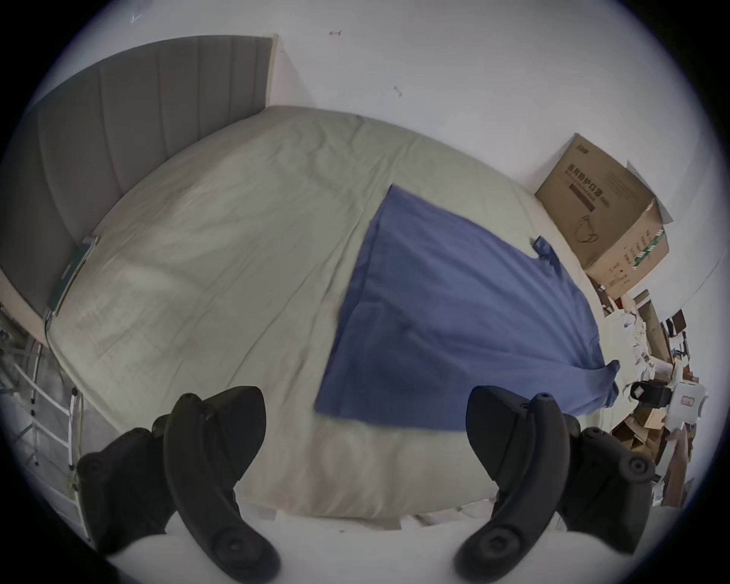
pixel x=358, y=471 vs pixel x=525, y=182 nearer:
pixel x=358, y=471
pixel x=444, y=277 depth value (meters):
0.30
camera range to pixel x=368, y=477 (meters):
0.14
direct distance pixel x=368, y=477–pixel x=199, y=173 (meters):
0.56
camera range to pixel x=408, y=296 (meters):
0.26
depth of pixel x=541, y=324 (meters):
0.31
